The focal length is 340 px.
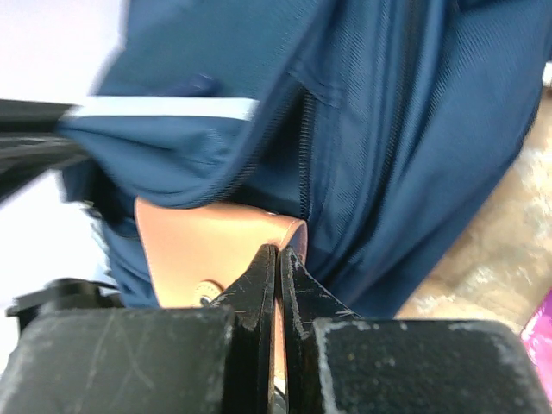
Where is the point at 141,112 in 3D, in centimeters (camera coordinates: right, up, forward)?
(-5.5, 3.9, 13.3)

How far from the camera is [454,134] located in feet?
0.430

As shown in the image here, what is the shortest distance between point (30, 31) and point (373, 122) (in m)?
0.562

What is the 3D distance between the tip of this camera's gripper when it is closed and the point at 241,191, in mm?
35

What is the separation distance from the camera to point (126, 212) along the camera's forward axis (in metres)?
0.248

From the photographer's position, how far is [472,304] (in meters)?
0.189

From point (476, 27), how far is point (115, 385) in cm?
15.9

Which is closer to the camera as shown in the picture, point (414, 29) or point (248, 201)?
point (414, 29)

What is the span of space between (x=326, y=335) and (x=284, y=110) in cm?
10.2

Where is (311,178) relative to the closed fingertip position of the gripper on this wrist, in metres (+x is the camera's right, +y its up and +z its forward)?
(0.013, 0.032, -0.008)

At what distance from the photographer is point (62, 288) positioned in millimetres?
360

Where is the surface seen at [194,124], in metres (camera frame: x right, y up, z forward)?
(-0.032, 0.032, 0.124)

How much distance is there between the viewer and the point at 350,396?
1.16 inches

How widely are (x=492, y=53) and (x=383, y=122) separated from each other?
0.155 feet

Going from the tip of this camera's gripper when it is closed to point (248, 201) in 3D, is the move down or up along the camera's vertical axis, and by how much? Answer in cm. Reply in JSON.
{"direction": "up", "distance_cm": 2.3}

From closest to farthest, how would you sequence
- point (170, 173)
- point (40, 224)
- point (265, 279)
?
point (265, 279) < point (170, 173) < point (40, 224)

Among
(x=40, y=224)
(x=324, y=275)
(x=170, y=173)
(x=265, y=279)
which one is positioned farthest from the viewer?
(x=40, y=224)

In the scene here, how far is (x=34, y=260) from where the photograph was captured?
0.590 metres

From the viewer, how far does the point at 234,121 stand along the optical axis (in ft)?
0.398

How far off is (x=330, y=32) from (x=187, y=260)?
4.89 inches

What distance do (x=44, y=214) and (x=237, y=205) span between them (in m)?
0.571

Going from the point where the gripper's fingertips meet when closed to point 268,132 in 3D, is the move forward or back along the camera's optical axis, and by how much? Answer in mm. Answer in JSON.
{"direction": "back", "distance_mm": 26}

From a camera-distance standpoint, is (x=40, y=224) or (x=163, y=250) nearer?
(x=163, y=250)

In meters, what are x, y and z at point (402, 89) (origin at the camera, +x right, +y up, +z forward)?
(0.047, 0.049, 0.133)

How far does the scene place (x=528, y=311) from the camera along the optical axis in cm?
17.0

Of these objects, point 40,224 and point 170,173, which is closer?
point 170,173

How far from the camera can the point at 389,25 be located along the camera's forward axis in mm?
126
